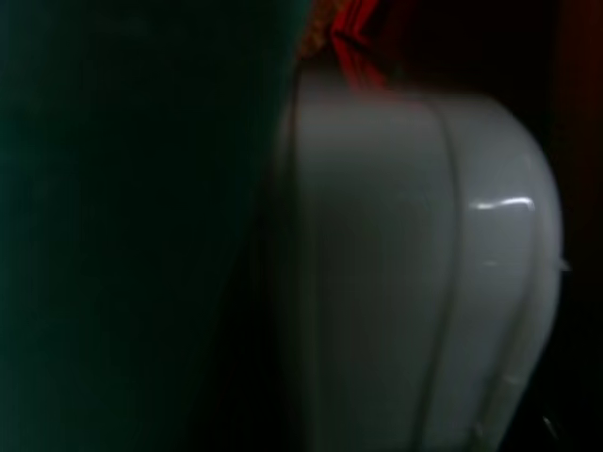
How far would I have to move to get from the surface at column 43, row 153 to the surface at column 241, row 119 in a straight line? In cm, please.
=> 3.7 cm
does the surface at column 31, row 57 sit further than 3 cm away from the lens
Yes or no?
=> Yes
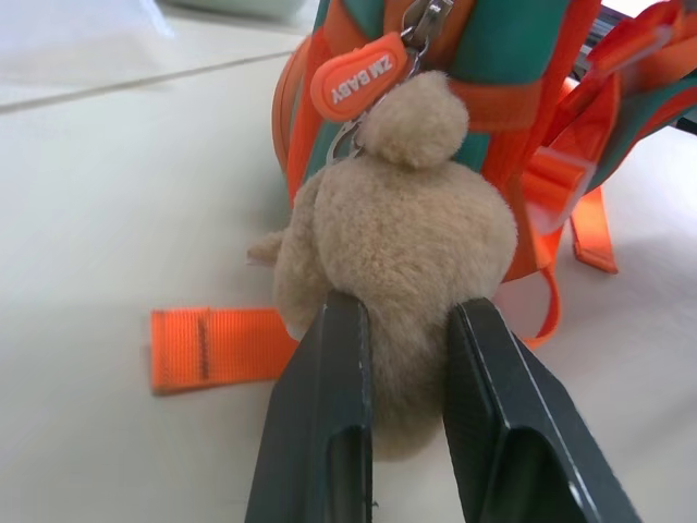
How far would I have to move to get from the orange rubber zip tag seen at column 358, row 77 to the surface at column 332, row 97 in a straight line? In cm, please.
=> 0.7 cm
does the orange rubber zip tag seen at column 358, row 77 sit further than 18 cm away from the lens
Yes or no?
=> No
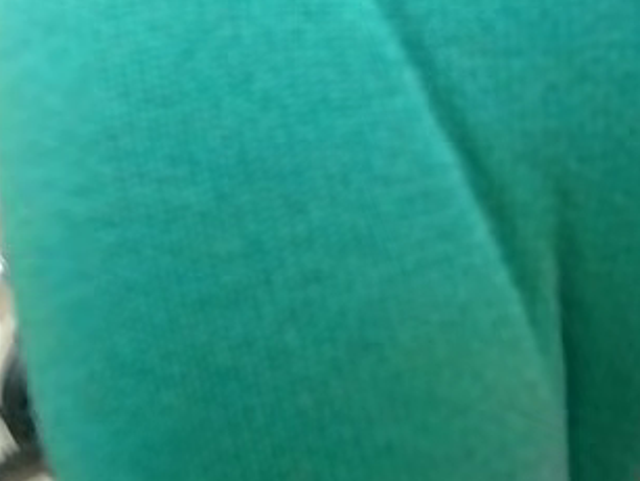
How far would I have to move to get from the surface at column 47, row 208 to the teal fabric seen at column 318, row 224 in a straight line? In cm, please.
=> 1.8 cm
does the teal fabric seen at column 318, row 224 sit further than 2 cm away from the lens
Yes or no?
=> Yes
